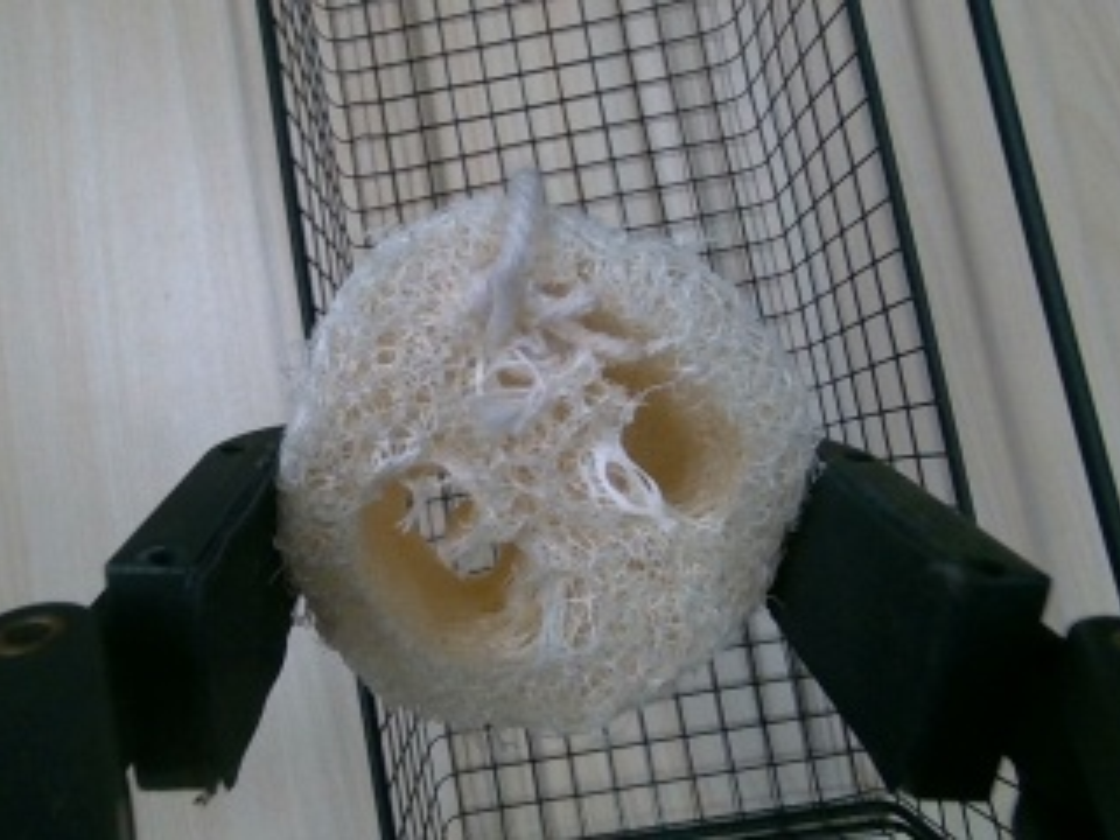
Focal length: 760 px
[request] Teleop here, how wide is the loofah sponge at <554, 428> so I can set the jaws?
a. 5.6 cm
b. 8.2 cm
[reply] a.
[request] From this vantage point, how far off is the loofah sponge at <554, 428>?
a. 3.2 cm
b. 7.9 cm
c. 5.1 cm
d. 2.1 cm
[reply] b.
